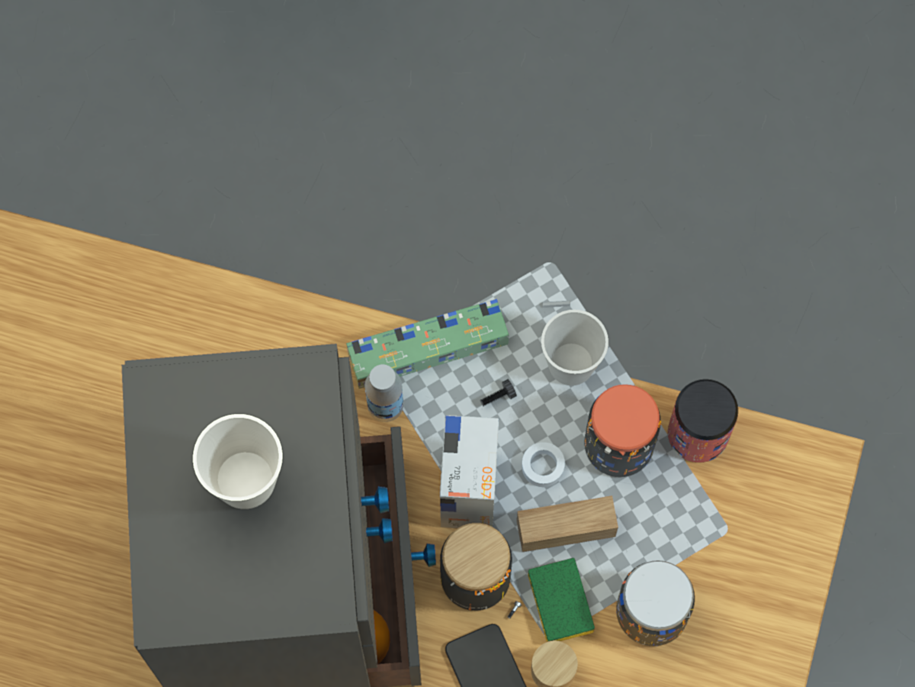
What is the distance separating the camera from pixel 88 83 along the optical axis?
3835 mm

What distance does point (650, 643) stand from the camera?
2.832 metres

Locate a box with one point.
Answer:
[468,471]

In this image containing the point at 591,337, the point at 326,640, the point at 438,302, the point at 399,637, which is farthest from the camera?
the point at 438,302

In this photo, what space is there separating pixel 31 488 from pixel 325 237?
0.961 m

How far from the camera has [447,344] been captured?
9.580ft

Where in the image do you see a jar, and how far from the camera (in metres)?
(622, 430), 2.800 metres

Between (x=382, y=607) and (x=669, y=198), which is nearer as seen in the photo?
(x=382, y=607)

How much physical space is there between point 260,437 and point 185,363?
0.447 ft

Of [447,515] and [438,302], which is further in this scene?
[438,302]

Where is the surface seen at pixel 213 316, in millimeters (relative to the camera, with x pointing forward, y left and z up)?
(2975, 298, 33)

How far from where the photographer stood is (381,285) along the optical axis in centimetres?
373.5

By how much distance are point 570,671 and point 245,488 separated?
534 millimetres

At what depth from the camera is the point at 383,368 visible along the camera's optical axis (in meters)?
2.831

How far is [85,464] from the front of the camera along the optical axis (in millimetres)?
2919

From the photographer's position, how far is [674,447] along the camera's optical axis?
9.540ft

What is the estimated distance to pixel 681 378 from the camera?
12.106ft

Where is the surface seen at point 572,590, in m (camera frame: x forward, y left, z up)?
(2.847, -0.134, -0.288)

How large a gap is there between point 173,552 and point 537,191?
1.466m
